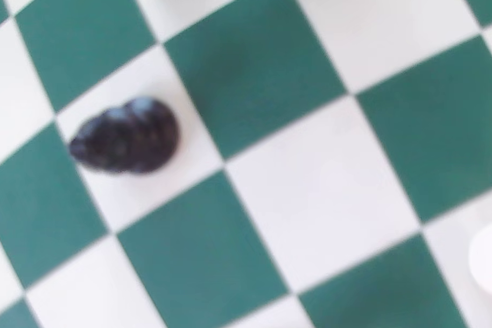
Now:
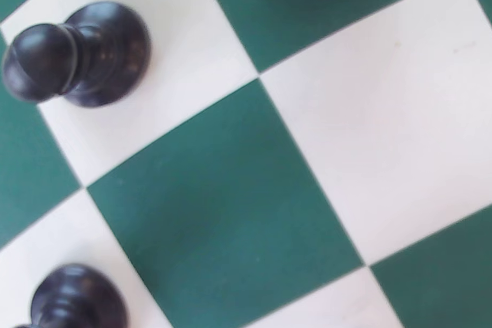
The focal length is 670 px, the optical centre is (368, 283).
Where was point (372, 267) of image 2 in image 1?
[353, 97]
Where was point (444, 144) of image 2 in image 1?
[402, 15]
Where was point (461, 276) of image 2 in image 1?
[416, 105]
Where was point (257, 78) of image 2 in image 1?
out of view
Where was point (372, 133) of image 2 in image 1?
[355, 8]
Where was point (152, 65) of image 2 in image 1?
out of view
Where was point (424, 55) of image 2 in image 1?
out of view
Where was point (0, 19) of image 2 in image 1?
out of view
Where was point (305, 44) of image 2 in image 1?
out of view
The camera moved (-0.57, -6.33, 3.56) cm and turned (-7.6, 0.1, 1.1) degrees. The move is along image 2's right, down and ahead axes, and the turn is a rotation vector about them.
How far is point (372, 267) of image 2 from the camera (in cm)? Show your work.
Same point in image 1: (353, 97)
Lens distortion: too large to triangulate
Depth by eye ≈ 11.5 cm
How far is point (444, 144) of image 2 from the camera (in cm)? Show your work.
Same point in image 1: (402, 15)
Lens distortion: too large to triangulate
Depth by eye ≈ 10.7 cm
